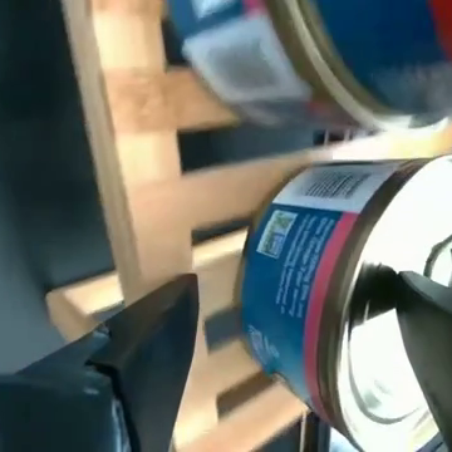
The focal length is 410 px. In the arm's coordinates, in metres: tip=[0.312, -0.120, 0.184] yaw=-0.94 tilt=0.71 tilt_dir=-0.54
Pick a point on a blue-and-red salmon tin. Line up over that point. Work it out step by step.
Blue-and-red salmon tin: at (443, 55)
Where the gripper would land: (289, 296)
Error right in the image ≈ -0.009 m (as if seen from straight overhead; perspective puts the point's pixel right of the landing spot)
Error up in the image ≈ 0.050 m
Image right, in the arm's axes = (cos(yaw), sin(yaw)) = (cos(-0.94), sin(-0.94)) = (0.590, -0.808)
Image up, in the arm's axes = (-sin(yaw), cos(yaw)) = (0.808, 0.590)
Move = error right × image right + error up × image up = -0.009 × (0.590, -0.808) + 0.050 × (0.808, 0.590) = (0.035, 0.037) m
Goal = tip + move = (0.312, -0.120) + (0.035, 0.037) = (0.347, -0.083) m
Length of the move = √(0.035² + 0.037²) = 0.051 m
Already lined up (within 0.02 m)? 0.051 ≥ 0.02, so no
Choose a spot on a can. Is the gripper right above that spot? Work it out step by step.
Can: at (401, 215)
Where the gripper would land: (289, 296)
Error right in the image ≈ 0.019 m
Error up in the image ≈ 0.022 m
Image right, in the arm's axes = (cos(yaw), sin(yaw)) = (cos(-0.94), sin(-0.94)) = (0.590, -0.808)
Image up, in the arm's axes = (-sin(yaw), cos(yaw)) = (0.808, 0.590)
Move = error right × image right + error up × image up = 0.019 × (0.590, -0.808) + 0.022 × (0.808, 0.590) = (0.029, -0.002) m
Goal = tip + move = (0.312, -0.120) + (0.029, -0.002) = (0.341, -0.122) m
Length of the move = √(0.029² + (-0.002)²) = 0.029 m
Lined up (within 0.02 m)? 0.029 ≥ 0.02, so no
